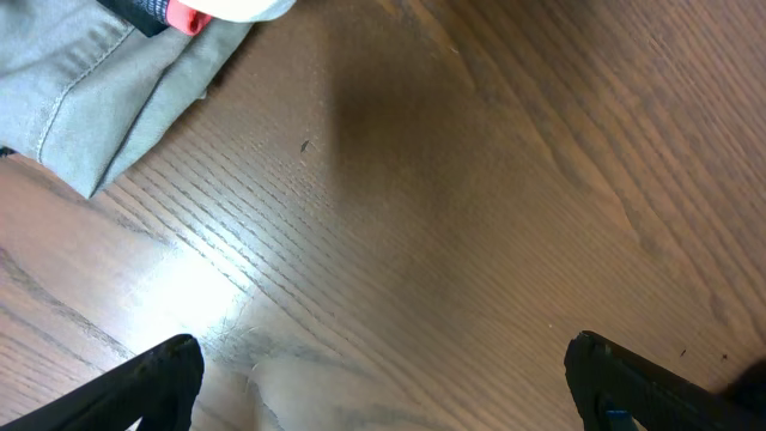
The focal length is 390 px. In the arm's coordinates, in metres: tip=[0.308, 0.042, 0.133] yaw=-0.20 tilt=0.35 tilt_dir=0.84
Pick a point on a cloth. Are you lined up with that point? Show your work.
Cloth: at (102, 83)
Where the gripper would land: (341, 233)
Gap right in the picture: about -0.103 m
Gap up in the picture: about 0.076 m
Picture right, in the arm's axes = (cos(yaw), sin(yaw)) = (cos(-0.20), sin(-0.20)) = (0.980, -0.199)
Picture up, in the arm's axes = (-sin(yaw), cos(yaw)) = (0.199, 0.980)
Move = gap right * picture right + gap up * picture up = -0.103 * (0.980, -0.199) + 0.076 * (0.199, 0.980) = (-0.086, 0.095) m
Target = tip + move = (0.308, 0.042) + (-0.086, 0.095) = (0.222, 0.137) m
Distance to move = sqrt((-0.086)^2 + 0.095^2) = 0.128 m
Lined up (within 0.02 m)? 0.128 >= 0.02, so no
